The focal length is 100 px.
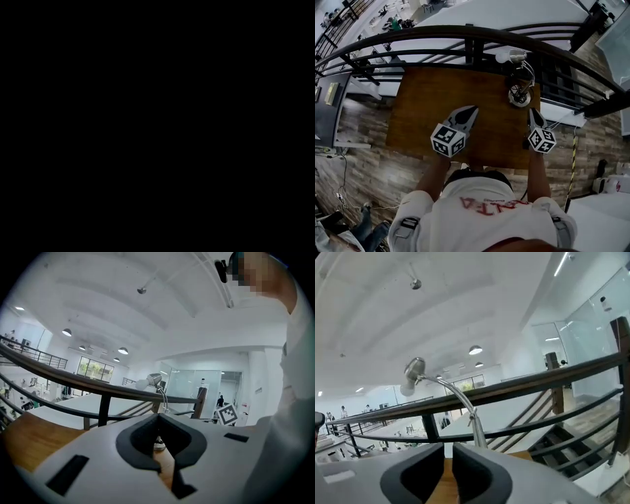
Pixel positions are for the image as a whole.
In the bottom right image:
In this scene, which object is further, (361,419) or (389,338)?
(389,338)

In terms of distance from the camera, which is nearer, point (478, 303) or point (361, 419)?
point (361, 419)

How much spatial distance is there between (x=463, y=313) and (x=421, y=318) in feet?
4.814

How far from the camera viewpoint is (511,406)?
1.868 meters

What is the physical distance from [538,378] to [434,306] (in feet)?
11.532

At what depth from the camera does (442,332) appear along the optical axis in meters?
4.117

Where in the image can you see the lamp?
(460,397)

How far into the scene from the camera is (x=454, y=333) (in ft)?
14.394

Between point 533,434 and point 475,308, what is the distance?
12.927 feet

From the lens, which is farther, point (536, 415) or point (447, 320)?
point (447, 320)

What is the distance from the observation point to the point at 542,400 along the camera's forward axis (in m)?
1.801

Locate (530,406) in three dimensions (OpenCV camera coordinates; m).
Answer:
(1.105, 0.490, 1.813)

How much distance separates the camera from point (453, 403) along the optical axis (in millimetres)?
450

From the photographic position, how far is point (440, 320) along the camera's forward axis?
3.447 m

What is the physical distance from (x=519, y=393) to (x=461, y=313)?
3.845 meters

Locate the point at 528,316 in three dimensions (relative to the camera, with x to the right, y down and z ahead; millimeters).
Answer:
(1269, -1378, 2124)

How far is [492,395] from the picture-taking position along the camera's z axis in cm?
43.4

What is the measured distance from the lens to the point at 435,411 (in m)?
0.463
